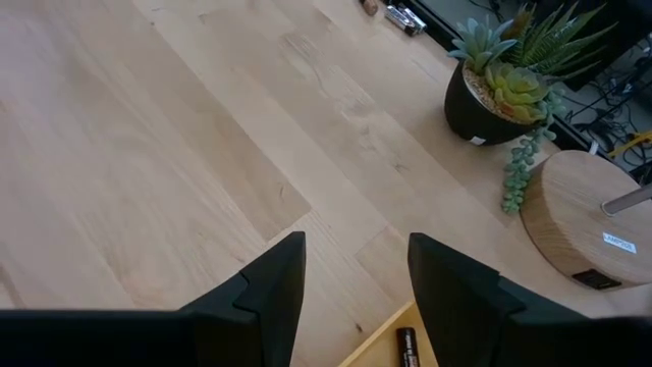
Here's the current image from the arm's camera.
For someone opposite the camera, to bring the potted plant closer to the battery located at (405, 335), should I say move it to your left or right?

right

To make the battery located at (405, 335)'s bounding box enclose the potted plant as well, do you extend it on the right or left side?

right

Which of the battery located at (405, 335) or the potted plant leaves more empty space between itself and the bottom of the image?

the potted plant

